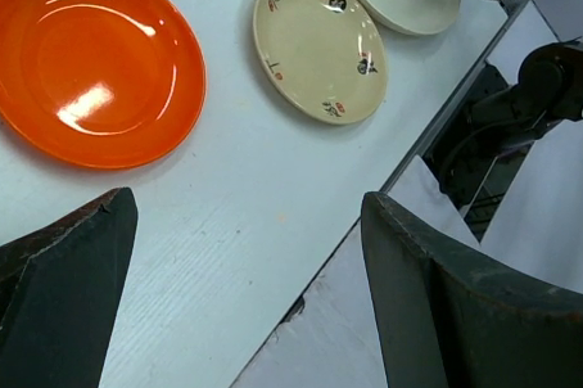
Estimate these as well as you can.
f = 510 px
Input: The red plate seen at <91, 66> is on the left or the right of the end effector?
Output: left
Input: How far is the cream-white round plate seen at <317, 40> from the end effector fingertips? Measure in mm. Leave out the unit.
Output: 351
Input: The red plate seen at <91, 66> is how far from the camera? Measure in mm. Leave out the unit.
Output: 347
